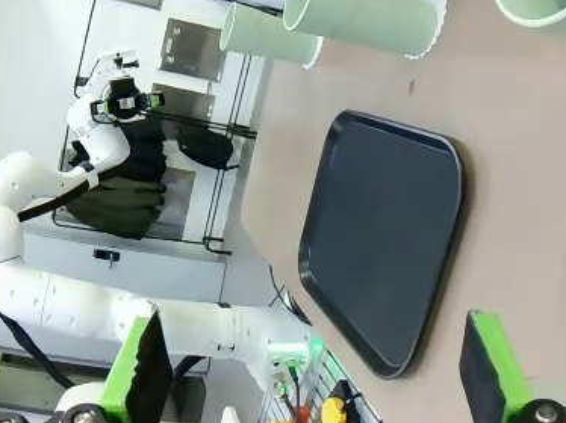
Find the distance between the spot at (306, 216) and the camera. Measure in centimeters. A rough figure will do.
82 cm.
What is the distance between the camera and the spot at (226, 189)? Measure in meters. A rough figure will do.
4.61 m.
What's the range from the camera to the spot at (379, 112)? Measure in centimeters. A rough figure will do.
68 cm.
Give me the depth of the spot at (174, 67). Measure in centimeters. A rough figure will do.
423 cm.
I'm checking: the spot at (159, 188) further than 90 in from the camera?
Yes.
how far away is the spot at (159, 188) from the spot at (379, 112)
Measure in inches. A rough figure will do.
146 in.
